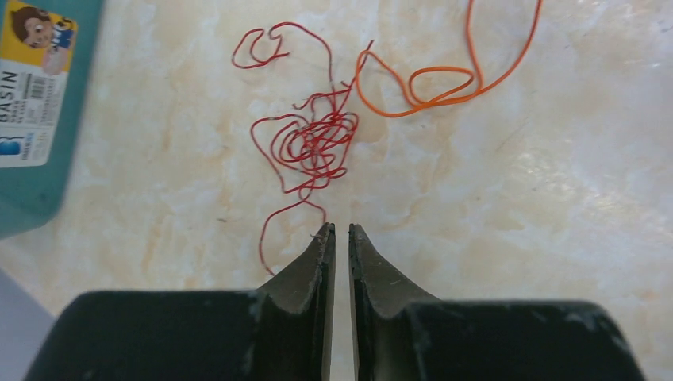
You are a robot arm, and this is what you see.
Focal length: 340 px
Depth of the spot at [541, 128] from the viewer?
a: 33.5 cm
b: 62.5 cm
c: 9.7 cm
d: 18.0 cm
d
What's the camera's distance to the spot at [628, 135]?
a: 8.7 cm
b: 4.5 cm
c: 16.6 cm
c
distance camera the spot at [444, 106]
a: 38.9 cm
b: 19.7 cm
b
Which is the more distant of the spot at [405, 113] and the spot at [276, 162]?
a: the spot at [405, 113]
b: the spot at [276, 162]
b
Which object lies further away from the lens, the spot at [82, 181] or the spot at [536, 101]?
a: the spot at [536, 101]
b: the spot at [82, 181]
b
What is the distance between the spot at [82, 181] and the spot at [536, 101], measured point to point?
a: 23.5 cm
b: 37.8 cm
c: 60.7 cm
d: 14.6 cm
b
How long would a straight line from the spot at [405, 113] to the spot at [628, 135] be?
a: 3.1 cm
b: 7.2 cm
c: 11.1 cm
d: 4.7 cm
c
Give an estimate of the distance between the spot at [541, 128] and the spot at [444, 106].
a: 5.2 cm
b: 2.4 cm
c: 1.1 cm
a
